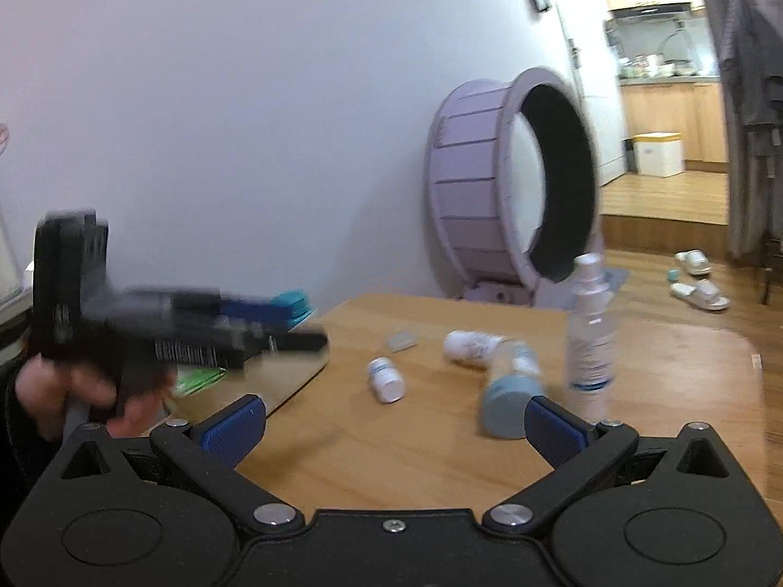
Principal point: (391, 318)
Operator: What are the camera-frame x, y, z coordinates of the small white bottle, in mm? The axes are x forward, y left, z up.
Robot: (384, 8, -72)
